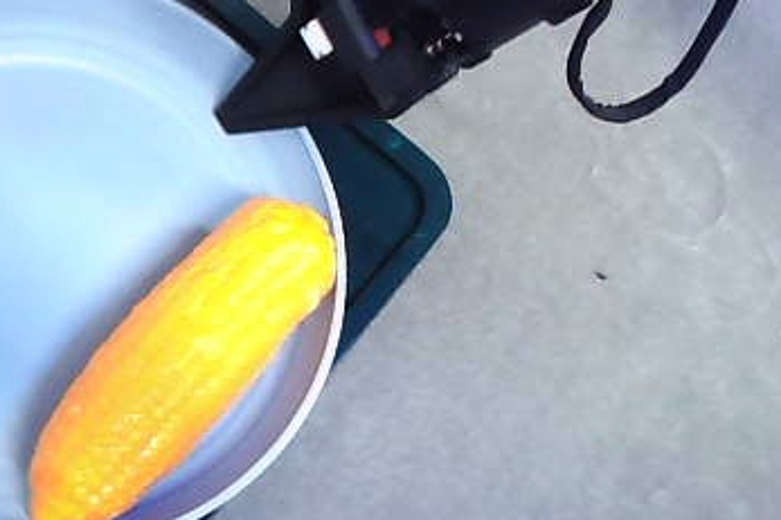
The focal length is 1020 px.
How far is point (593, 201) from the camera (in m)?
0.45
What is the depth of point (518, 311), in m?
0.42
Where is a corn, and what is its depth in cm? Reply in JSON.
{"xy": [194, 343], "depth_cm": 33.4}
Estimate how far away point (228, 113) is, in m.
0.38
